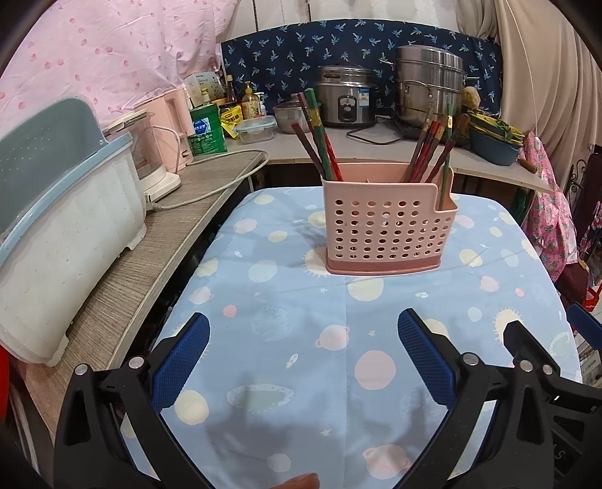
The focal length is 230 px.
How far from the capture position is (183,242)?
332 millimetres

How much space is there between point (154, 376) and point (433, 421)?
0.259 metres

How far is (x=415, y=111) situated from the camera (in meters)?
0.649

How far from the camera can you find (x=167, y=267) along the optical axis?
294mm

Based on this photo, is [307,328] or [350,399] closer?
[350,399]

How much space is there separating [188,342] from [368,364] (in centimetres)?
21.2

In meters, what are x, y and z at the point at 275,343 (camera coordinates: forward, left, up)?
(0.263, 0.032, -0.122)

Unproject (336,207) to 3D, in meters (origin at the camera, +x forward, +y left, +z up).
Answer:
(0.269, -0.042, 0.043)

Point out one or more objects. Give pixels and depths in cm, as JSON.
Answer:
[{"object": "steamer", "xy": [427, 87], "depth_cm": 55.1}, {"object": "blue planet-print cloth", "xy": [301, 331], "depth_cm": 27.2}, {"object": "rice cooker", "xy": [344, 98], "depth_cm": 72.5}, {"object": "blender", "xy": [151, 158], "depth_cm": 49.7}, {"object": "pink perforated utensil holder", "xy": [388, 226], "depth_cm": 27.3}]

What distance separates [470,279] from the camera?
287mm

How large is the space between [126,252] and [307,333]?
33.8 centimetres

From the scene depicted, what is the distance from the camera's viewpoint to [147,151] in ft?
1.575

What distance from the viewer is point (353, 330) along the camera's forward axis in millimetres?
265

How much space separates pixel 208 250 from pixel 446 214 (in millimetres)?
399

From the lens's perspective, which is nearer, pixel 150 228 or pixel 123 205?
pixel 123 205

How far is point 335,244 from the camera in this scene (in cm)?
30.8

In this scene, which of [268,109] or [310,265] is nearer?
[310,265]

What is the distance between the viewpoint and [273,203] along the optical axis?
506 mm
